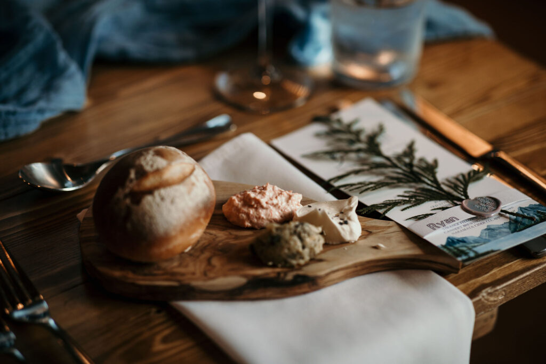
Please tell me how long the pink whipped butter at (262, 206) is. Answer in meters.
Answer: 0.053 m
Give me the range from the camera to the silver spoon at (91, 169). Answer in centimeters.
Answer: 58.1 cm
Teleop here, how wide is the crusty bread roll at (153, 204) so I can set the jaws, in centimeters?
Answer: 7.6 cm
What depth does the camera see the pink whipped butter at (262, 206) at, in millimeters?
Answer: 510 mm
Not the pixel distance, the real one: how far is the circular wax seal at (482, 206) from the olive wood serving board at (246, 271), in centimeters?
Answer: 17.3 cm
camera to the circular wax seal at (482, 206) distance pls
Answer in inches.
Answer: 20.8 in
